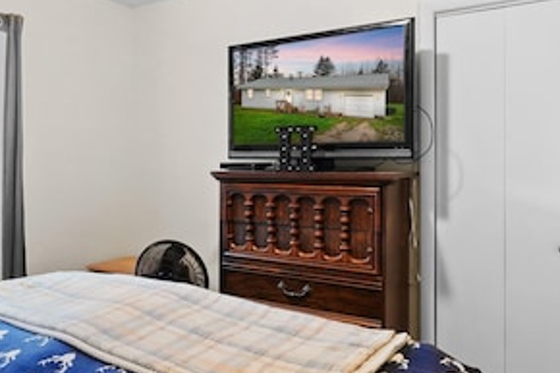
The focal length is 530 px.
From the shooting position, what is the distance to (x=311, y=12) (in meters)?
3.20

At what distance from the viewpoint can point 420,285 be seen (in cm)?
296

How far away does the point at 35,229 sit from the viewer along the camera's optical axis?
10.6 ft

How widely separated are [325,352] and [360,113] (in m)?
1.71

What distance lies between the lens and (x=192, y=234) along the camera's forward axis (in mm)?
3713

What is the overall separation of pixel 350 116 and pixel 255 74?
0.66m

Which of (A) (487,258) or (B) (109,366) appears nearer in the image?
(B) (109,366)

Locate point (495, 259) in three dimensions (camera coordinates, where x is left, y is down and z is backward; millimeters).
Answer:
(-1047, 356, -2785)

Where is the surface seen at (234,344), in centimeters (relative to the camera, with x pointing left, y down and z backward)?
(13, 43, -147)

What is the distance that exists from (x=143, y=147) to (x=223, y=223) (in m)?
1.31

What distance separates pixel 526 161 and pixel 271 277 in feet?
4.51

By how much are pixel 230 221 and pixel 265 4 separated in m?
1.43

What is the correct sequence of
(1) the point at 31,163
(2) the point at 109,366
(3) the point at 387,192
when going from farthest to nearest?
(1) the point at 31,163, (3) the point at 387,192, (2) the point at 109,366

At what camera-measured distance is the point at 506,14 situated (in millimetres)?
2679

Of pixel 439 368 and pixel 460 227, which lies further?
pixel 460 227

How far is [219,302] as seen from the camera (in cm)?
181

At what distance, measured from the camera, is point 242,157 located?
3431 mm

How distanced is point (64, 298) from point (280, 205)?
1341 millimetres

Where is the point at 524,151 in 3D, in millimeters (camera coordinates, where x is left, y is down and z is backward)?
(-1153, -175, -2683)

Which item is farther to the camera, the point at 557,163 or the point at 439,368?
the point at 557,163

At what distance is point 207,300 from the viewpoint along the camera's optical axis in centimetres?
181

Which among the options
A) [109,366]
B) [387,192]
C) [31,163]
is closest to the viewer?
[109,366]

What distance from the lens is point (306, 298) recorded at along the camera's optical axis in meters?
2.75
